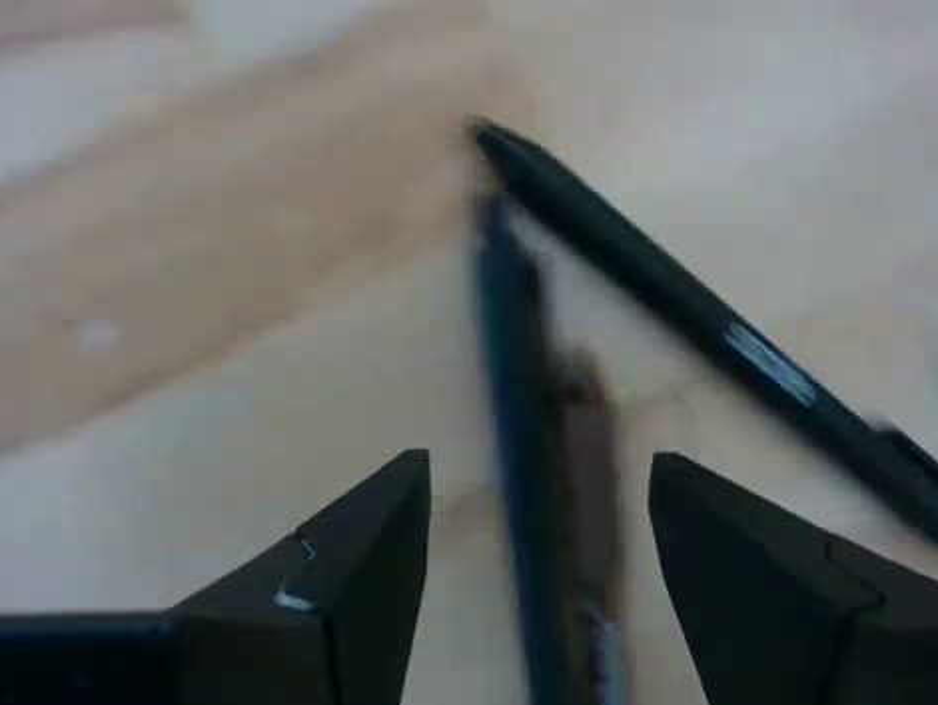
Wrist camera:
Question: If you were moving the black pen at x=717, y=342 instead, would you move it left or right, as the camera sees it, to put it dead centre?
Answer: left

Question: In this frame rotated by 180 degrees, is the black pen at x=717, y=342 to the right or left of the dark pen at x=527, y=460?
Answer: left

